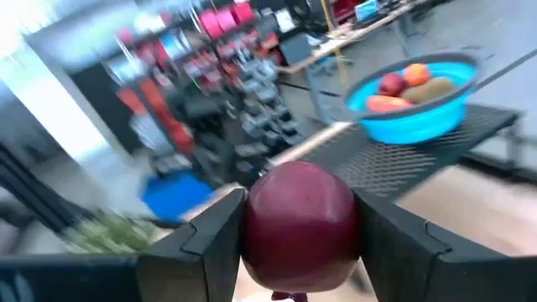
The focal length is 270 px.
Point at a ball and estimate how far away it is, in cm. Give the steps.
Pixel: (253, 226)
Edges: (245, 227), (357, 227)
Size in the image = 357 - 245 = 112 px
Physical size ≈ 3.7 cm
Distance from the camera = focal length × physical size / size in the image = 270 × 3.7 / 112 = 8.9 cm
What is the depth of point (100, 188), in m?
3.515
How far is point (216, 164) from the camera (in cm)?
40.2
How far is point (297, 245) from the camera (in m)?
0.084
